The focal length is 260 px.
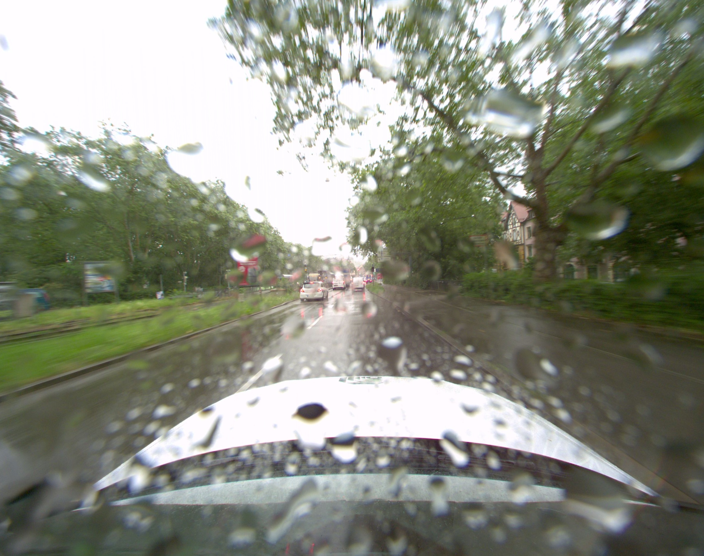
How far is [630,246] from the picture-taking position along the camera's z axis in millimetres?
18306

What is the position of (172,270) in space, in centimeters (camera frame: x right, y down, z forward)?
(-3077, -96, 4400)

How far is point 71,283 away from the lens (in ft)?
87.8

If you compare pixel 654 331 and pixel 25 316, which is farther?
pixel 25 316

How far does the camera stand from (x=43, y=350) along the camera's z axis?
5160 mm

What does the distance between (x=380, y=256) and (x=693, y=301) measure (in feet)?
103

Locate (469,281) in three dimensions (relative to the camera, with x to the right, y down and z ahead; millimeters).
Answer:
(6791, 326, 15843)

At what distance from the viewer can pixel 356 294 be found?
34.2 m

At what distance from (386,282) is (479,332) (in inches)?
2143

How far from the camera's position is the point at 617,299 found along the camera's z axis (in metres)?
6.94

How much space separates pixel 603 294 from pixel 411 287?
23577 mm

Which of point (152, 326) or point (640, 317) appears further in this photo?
point (152, 326)

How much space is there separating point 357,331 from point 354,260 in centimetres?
2898

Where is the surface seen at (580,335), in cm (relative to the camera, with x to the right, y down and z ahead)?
(479, 125, 565)

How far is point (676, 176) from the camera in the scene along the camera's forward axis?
4436 mm

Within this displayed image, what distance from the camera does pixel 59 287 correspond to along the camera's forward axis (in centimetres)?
2556

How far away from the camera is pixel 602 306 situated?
698 cm

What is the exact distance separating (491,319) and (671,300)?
12.1 ft

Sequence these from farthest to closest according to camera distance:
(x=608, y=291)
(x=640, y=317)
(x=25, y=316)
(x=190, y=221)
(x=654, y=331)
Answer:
(x=190, y=221) > (x=25, y=316) > (x=608, y=291) > (x=640, y=317) > (x=654, y=331)

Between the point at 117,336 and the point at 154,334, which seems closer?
the point at 117,336

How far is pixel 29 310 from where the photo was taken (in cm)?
1280

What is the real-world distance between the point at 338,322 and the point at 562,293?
741 centimetres

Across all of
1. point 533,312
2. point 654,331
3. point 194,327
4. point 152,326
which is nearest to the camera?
point 654,331
